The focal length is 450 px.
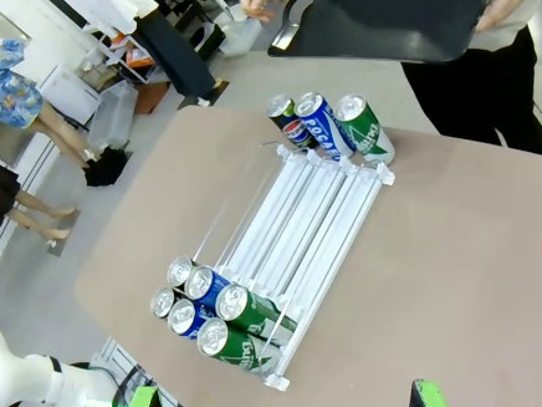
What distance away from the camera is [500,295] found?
52.0 centimetres

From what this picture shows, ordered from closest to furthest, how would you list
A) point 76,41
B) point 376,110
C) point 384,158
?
point 384,158 → point 376,110 → point 76,41

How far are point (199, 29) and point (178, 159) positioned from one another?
2398 mm

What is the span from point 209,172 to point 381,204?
438 millimetres

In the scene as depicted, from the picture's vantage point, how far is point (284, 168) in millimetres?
853

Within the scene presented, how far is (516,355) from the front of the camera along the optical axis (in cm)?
47.2

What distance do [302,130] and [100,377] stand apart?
78.1 centimetres

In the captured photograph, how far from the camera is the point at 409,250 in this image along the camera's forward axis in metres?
0.63

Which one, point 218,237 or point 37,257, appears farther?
point 37,257

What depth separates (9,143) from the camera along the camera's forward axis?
350.1 cm

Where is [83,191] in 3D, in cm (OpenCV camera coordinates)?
(-143.0, -11.7, 327.1)

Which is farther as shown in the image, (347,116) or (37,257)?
(37,257)

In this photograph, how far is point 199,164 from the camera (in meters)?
1.03

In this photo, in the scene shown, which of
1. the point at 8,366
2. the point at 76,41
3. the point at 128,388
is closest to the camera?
the point at 8,366

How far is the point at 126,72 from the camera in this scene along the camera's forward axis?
11.785 feet

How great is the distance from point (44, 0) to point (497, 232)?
4166mm

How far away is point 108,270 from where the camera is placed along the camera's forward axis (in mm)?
1049

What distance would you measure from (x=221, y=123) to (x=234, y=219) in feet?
0.97

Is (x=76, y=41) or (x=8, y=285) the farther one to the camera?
(x=76, y=41)

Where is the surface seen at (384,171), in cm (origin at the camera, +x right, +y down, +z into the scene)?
(17.8, -5.3, 69.5)

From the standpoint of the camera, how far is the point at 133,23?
7.111ft

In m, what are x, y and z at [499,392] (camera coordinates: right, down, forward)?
(0.274, 0.222, 0.460)

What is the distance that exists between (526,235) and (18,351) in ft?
10.91
